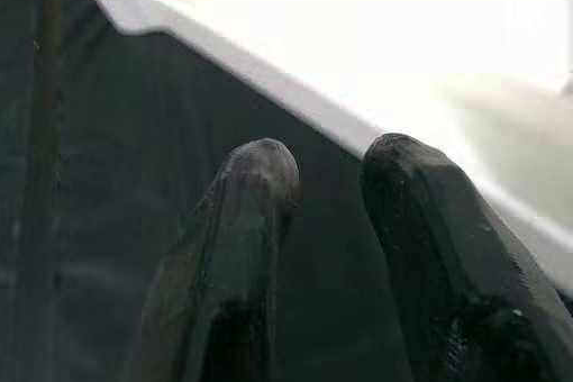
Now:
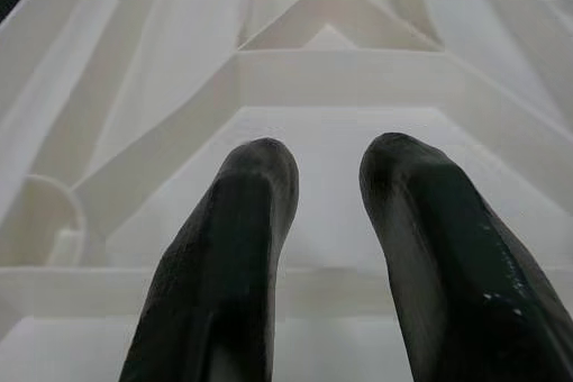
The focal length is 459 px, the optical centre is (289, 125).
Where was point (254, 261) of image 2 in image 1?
on the gripper
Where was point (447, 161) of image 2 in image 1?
on the gripper
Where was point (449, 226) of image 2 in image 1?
on the gripper
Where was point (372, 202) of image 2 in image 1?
on the gripper
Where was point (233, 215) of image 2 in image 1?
on the gripper
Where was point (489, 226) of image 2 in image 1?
on the gripper
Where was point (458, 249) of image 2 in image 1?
on the gripper
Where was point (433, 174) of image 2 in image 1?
on the gripper
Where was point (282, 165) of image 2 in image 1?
on the gripper
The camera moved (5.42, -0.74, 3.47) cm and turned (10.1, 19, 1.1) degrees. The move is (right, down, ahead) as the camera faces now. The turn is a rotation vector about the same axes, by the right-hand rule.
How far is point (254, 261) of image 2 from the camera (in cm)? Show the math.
Match in image 1: it moves with the camera, so can't triangulate
Estimated depth ≈ 6.3 cm
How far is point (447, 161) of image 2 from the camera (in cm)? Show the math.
Match in image 1: it moves with the camera, so can't triangulate
Estimated depth ≈ 7.8 cm
